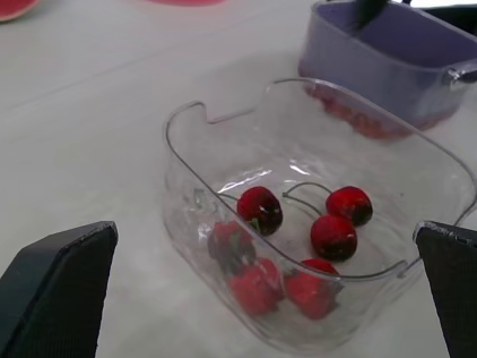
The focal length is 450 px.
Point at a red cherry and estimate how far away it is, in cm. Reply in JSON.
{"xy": [259, 207], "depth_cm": 28.1}
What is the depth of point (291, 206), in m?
0.317
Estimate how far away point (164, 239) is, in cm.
27.3
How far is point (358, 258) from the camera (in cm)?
28.8
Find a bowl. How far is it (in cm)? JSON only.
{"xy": [282, 145], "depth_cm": 35.8}
